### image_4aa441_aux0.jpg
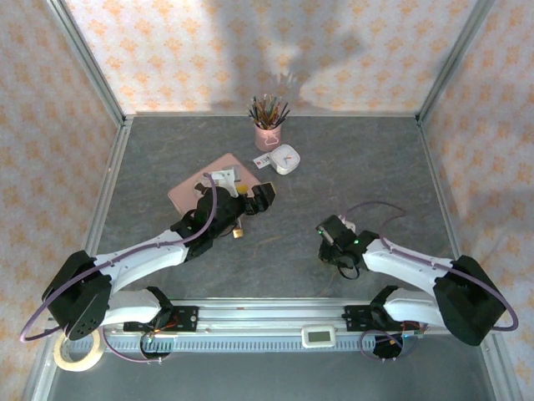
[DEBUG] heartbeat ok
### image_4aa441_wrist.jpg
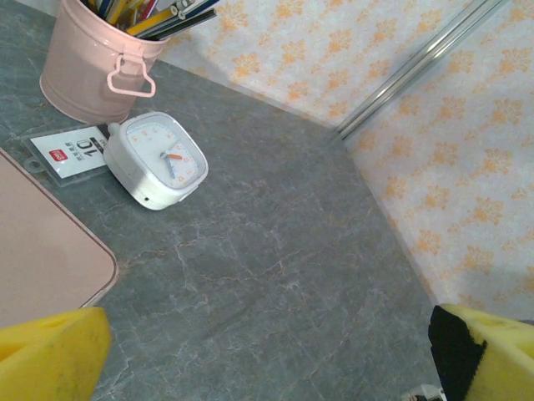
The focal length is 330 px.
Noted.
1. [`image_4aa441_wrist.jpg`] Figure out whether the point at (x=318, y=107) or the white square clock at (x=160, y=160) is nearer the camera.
The white square clock at (x=160, y=160).
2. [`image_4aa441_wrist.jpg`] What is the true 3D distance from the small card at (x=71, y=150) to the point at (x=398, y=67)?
697 mm.
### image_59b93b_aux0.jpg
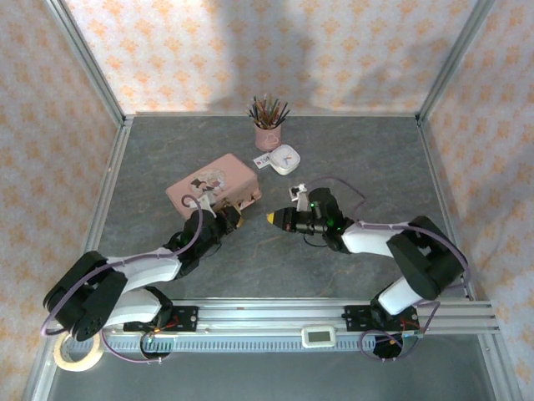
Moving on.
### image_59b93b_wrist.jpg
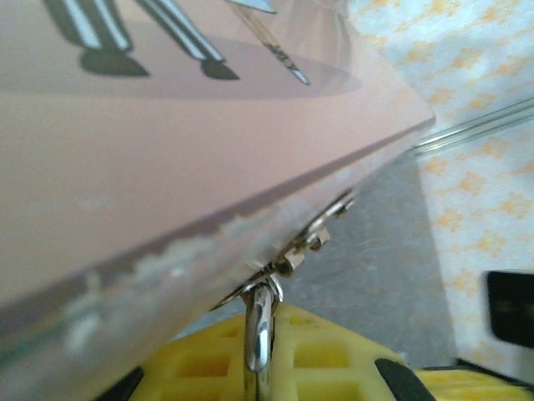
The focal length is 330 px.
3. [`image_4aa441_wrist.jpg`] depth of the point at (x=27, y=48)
352 mm.
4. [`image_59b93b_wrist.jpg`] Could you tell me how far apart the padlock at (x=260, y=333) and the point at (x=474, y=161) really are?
846 mm.
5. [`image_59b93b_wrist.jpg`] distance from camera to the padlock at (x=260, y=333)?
72 mm.
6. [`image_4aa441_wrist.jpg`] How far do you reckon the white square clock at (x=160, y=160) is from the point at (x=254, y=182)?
171 mm.
